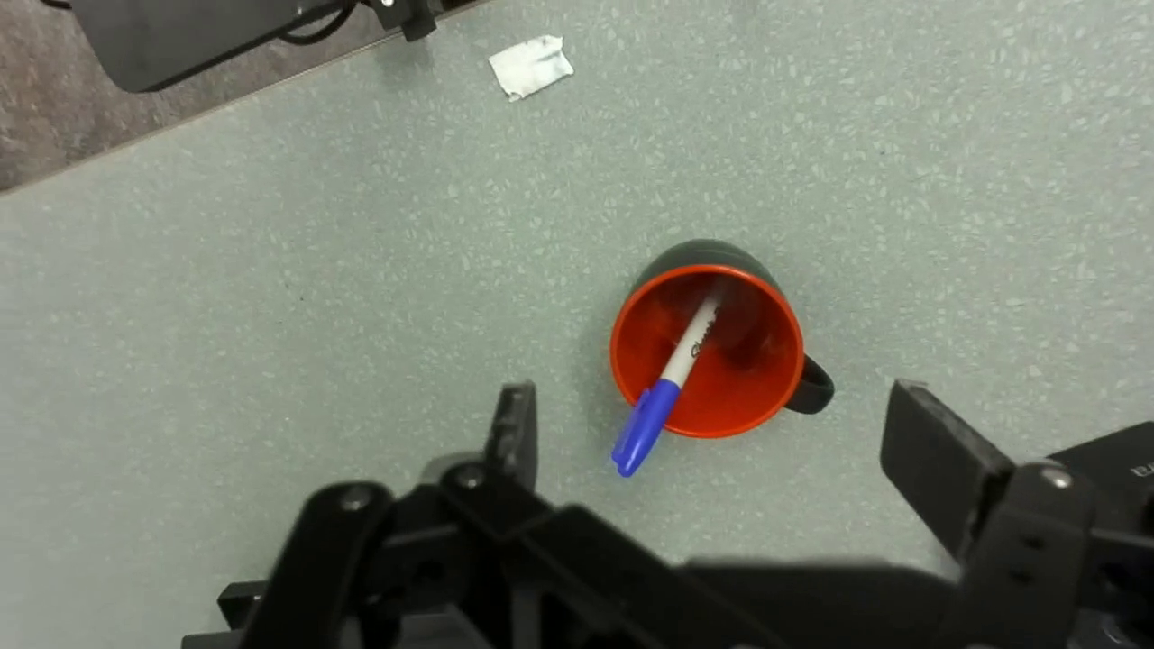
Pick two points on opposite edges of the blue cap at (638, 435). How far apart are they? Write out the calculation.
Physical size ≈ 5.0 cm
Opposite edges: (620, 473), (667, 380)
Size in the image = √((667 - 620)² + (473 - 380)²) = 104 px
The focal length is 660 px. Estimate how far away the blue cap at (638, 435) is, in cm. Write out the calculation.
Depth = focal length · physical size / size in the image = 660 · 5.0 / 104 = 31.7 cm
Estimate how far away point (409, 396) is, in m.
0.450
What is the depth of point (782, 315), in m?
0.317
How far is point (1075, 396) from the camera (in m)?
0.377
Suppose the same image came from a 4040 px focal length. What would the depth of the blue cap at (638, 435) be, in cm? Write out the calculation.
Depth = focal length · physical size / size in the image = 4040 · 5.0 / 104 = 194.2 cm
